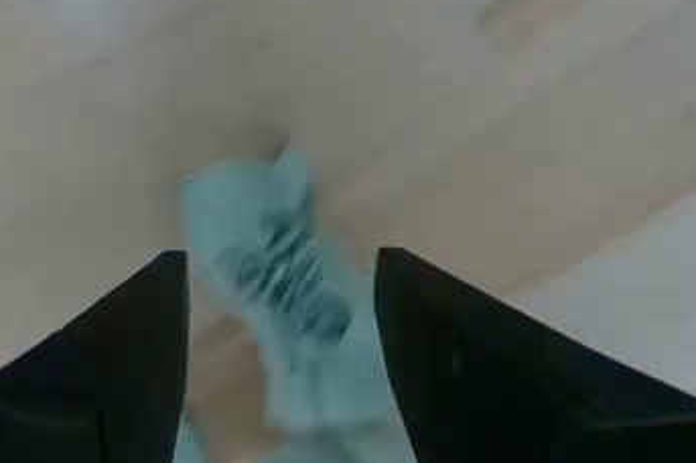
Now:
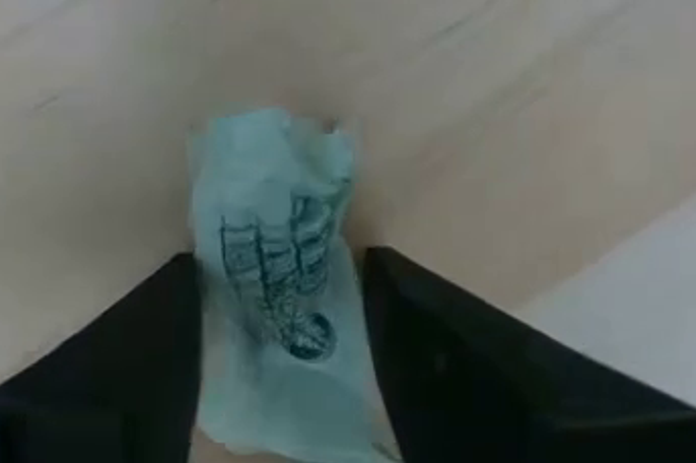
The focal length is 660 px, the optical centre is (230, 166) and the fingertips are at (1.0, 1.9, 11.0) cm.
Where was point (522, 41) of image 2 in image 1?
[504, 89]
